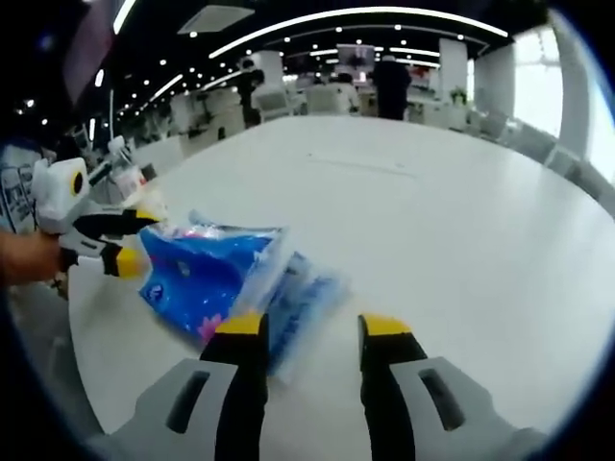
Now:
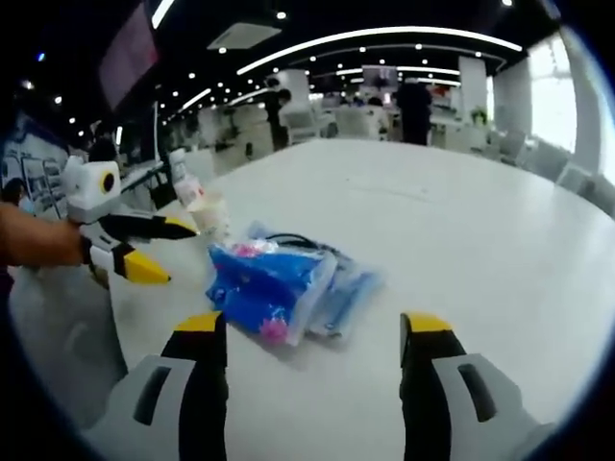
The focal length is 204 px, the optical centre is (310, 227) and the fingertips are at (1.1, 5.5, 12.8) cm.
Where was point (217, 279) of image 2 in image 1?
[153, 273]
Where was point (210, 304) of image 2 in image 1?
[147, 306]
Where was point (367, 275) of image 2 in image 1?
[324, 281]
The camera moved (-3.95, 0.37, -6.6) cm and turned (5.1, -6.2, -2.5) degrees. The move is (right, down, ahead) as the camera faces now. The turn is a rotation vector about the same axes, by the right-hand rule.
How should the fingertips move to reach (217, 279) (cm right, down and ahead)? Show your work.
In image 1: (153, 273)
Lens distortion: too large to triangulate
Estimated depth ≈ 22.4 cm
Right of the camera ≈ -11.3 cm
Down from the camera ≈ 6.2 cm
From the fingertips = (right, down, depth) - fingertips = (-11.3, 6.2, 22.4) - (1.1, 5.5, 12.8) = (-12.4, 0.7, 9.6) cm
Between the fingers? no
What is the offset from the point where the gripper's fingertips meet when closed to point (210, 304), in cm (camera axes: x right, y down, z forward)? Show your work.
In image 1: (147, 306)
Lens distortion: too large to triangulate
Estimated depth ≈ 22.9 cm
Right of the camera ≈ -13.0 cm
Down from the camera ≈ 10.1 cm
From the fingertips = (right, down, depth) - fingertips = (-13.0, 10.1, 22.9) - (1.1, 5.5, 12.8) = (-14.1, 4.6, 10.1) cm
Between the fingers? no
